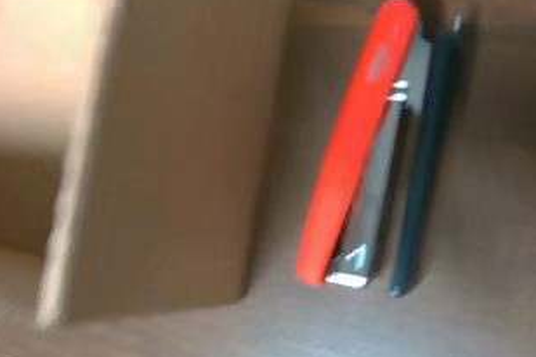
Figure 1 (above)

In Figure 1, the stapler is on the right.
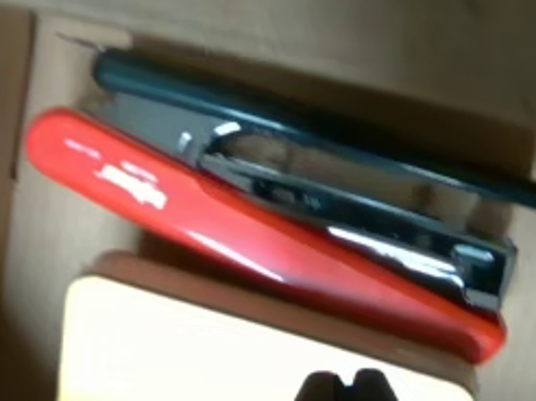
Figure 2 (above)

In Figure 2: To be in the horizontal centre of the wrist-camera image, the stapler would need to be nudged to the right.
